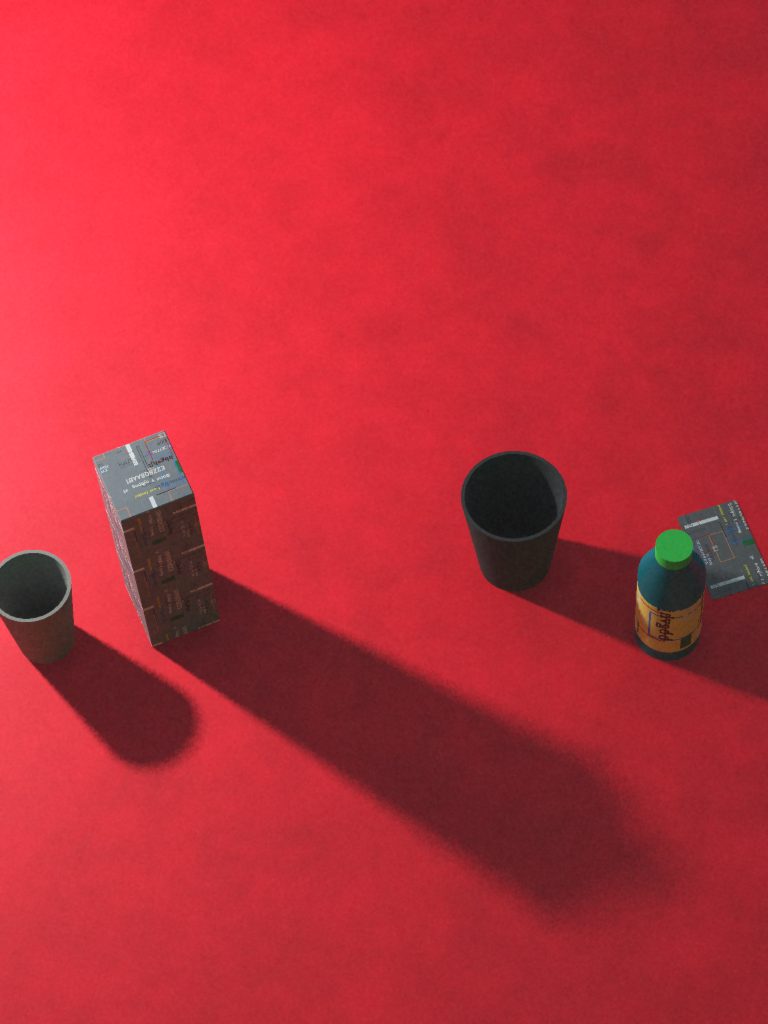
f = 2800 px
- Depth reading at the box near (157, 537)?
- That's 2.23 meters.
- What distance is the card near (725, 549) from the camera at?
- It's roughly 2.39 meters from the lens.
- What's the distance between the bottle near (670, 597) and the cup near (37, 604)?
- The distance is about 0.54 meters.
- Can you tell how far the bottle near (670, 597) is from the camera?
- 2.25 meters.
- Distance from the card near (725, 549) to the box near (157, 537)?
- About 0.50 meters, straight-line.
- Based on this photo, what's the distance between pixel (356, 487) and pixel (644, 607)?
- Approximately 0.30 meters.
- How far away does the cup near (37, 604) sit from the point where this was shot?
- Roughly 2.37 meters from the viewpoint.
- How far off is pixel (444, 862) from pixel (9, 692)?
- They're about 0.40 meters apart.
